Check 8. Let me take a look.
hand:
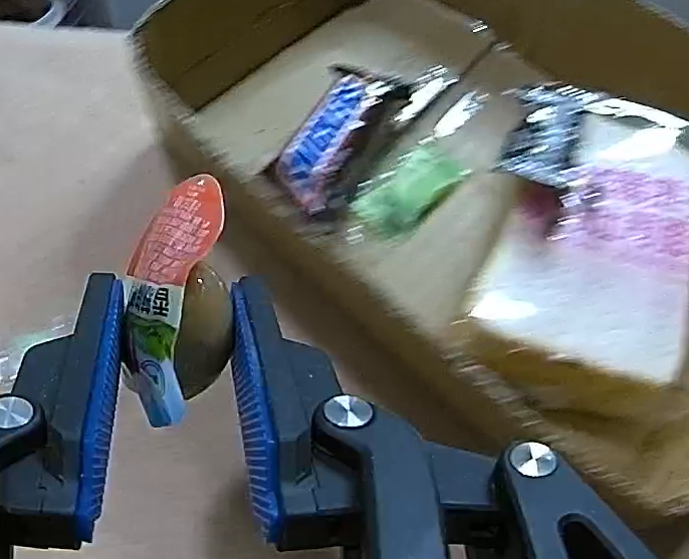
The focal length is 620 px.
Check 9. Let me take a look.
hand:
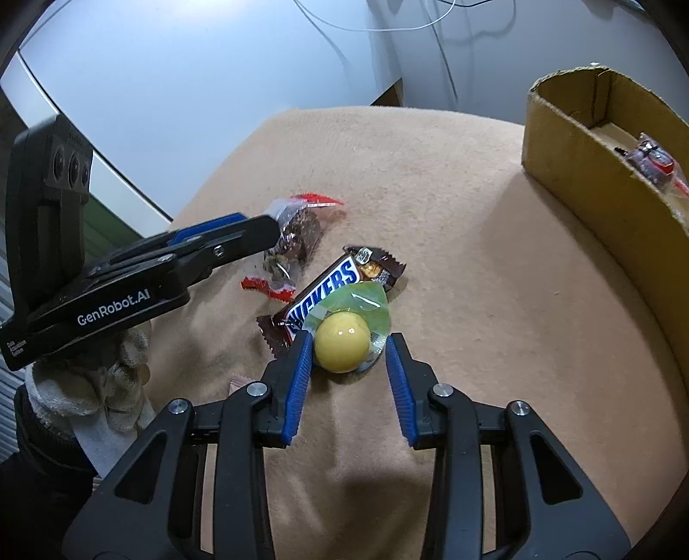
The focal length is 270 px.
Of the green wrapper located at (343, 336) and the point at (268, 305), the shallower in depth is the green wrapper located at (343, 336).
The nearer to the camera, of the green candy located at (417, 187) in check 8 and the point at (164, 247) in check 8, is the point at (164, 247) in check 8.
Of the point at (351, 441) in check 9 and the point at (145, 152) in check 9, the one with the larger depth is the point at (145, 152) in check 9.
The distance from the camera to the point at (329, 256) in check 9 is one hundred sixty-six millimetres.
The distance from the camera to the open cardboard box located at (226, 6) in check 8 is two hundred forty-nine millimetres.
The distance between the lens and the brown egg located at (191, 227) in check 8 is one hundred thirteen millimetres.
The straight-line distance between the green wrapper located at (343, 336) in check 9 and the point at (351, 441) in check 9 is fifty-three millimetres.
